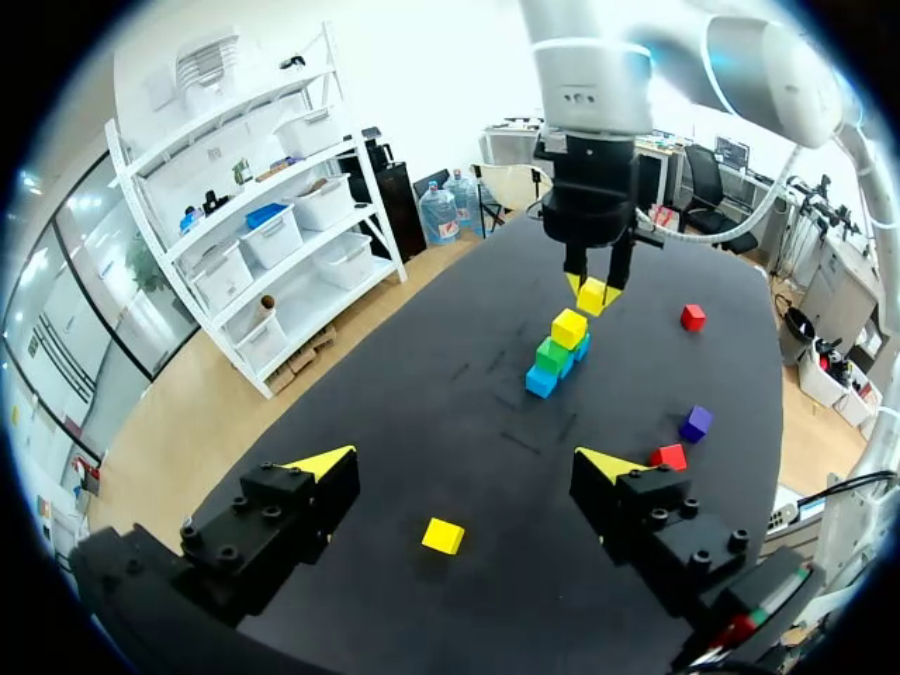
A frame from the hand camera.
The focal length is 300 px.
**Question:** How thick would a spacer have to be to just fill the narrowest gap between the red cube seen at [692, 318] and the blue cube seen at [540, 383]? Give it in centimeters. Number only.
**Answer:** 25.8

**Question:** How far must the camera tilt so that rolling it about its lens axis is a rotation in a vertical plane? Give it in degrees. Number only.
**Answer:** 45

